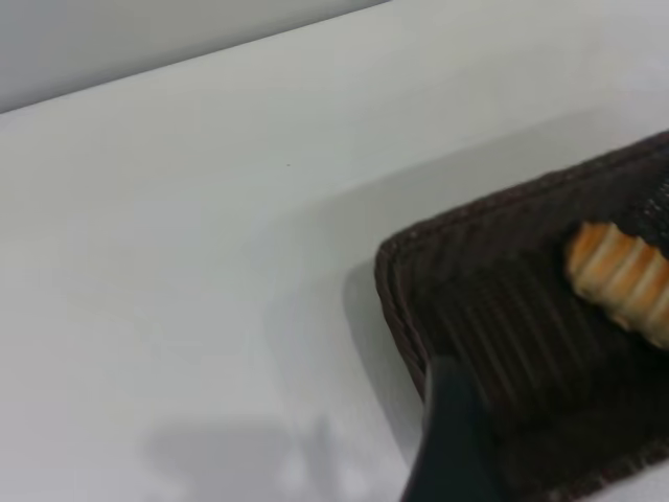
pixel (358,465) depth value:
47.4 centimetres.
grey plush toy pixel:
No grey plush toy in view.
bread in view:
Yes.
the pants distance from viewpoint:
Can't see any pants.
